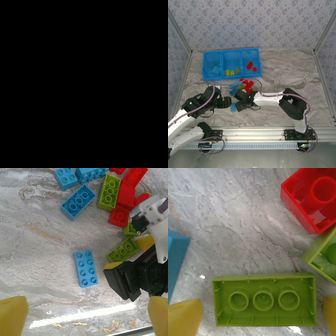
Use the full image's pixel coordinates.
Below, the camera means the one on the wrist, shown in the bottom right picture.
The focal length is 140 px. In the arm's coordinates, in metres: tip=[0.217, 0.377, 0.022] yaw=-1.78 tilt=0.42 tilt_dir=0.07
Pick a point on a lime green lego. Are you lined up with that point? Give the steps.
Lime green lego: pixel (264, 299)
Where the gripper would land: (262, 304)
Error right in the picture ≈ 0.001 m
Error up in the picture ≈ 0.004 m
Picture right, in the arm's axes = (cos(yaw), sin(yaw)) = (cos(-1.78), sin(-1.78)) = (-0.208, -0.978)
Picture up, in the arm's axes = (-sin(yaw), cos(yaw)) = (0.978, -0.208)
Move = error right · picture right + error up · picture up = 0.001 · (-0.208, -0.978) + 0.004 · (0.978, -0.208) = (0.004, -0.002) m
Target = tip + move = (0.217, 0.377) + (0.004, -0.002) = (0.221, 0.375) m
Distance to move = √(0.004² + (-0.002)²) = 0.004 m
Lined up (within 0.02 m)? 0.004 < 0.02, so yes
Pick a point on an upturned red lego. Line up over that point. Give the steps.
Upturned red lego: pixel (325, 197)
Where the gripper would land: (262, 304)
Error right in the picture ≈ 0.037 m
Error up in the picture ≈ 0.064 m
Picture right, in the arm's axes = (cos(yaw), sin(yaw)) = (cos(-1.78), sin(-1.78)) = (-0.208, -0.978)
Picture up, in the arm's axes = (-sin(yaw), cos(yaw)) = (0.978, -0.208)
Move = error right · picture right + error up · picture up = 0.037 · (-0.208, -0.978) + 0.064 · (0.978, -0.208) = (0.055, -0.049) m
Target = tip + move = (0.217, 0.377) + (0.055, -0.049) = (0.272, 0.328) m
Distance to move = √(0.055² + (-0.049)²) = 0.074 m
Lined up before the move (within 0.02 m)? 0.074 ≥ 0.02, so no
